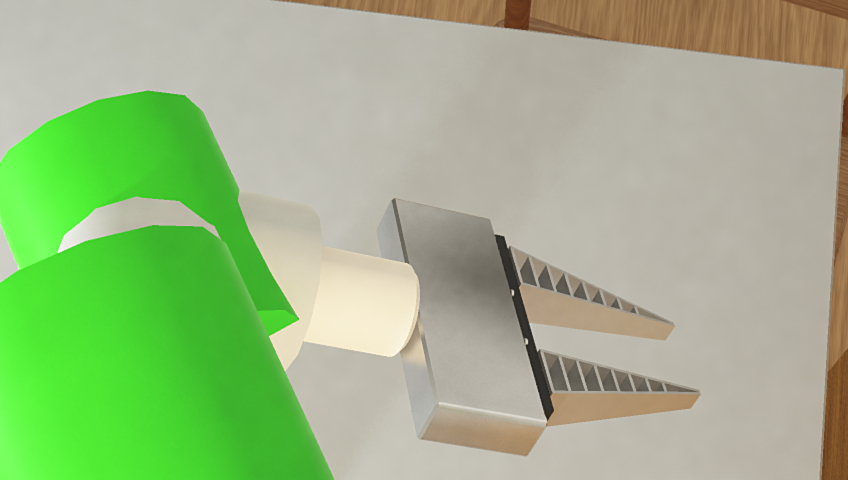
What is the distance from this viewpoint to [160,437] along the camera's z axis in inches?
18.78

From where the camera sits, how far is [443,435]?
70.8 centimetres

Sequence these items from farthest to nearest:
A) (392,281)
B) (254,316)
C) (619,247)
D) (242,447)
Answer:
1. (619,247)
2. (392,281)
3. (254,316)
4. (242,447)

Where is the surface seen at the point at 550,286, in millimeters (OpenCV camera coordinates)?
(64, 23, 801)

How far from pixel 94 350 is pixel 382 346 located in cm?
26.4

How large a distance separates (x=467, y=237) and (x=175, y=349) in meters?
0.324

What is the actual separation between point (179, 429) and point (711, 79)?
0.845 metres

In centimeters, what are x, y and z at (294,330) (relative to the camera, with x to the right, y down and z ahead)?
(-5.7, 4.0, 69.9)

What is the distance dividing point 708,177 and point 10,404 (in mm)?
813

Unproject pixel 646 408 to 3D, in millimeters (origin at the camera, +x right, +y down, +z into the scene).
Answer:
(109, 82, 776)

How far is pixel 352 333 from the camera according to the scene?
0.728 m

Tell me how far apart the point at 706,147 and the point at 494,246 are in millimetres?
469

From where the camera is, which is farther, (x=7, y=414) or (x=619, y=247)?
(x=619, y=247)

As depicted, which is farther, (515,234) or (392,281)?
(515,234)

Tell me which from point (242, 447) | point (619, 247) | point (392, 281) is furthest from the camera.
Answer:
point (619, 247)

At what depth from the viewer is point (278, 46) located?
1263 mm

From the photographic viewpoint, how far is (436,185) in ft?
4.003

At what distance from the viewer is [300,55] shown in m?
1.260

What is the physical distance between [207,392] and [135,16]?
83.4cm

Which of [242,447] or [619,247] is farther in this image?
[619,247]

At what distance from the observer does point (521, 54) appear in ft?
4.127

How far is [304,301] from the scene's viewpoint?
69.6 cm

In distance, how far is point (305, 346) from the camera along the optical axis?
117.7 centimetres
